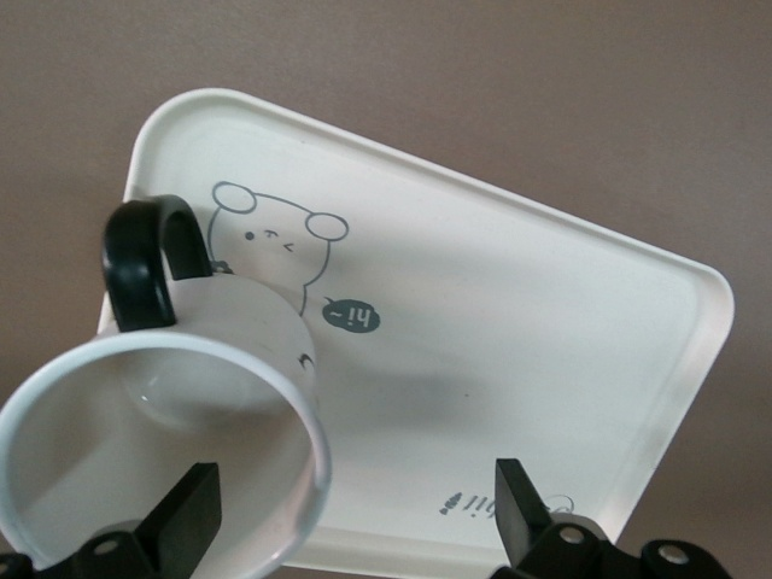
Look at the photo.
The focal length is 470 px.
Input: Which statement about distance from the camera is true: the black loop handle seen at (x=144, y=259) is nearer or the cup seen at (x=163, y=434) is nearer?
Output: the black loop handle is nearer
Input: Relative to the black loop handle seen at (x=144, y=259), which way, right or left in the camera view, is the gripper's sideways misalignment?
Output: right
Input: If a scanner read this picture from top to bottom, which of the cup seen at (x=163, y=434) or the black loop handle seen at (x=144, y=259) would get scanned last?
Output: the cup
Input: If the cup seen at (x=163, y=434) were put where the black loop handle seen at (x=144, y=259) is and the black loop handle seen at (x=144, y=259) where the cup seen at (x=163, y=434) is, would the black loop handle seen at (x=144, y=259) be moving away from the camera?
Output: yes
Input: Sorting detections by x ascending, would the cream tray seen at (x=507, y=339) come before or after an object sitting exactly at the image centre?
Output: after
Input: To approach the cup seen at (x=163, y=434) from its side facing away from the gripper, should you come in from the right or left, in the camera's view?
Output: left
